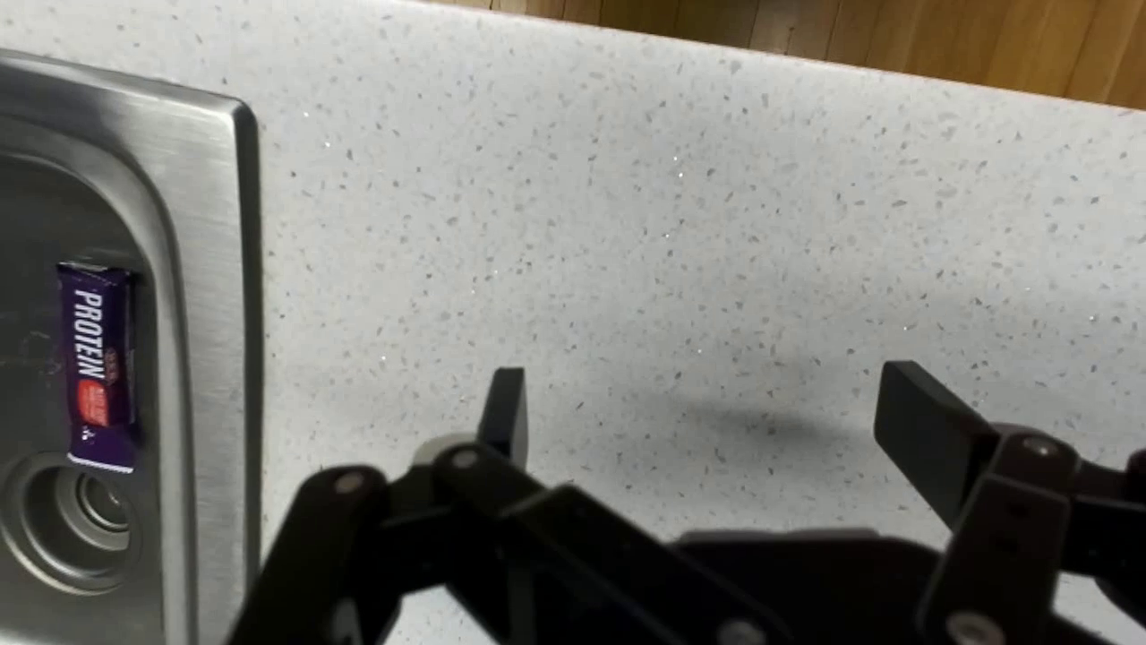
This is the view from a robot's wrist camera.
### What's the 3D distance the purple chocolate bar at (97, 343) to the basin at (129, 150)?
roughly 3.5 in

### Grasp planning: width of the purple chocolate bar at (97, 343)?
roughly 1.1 in

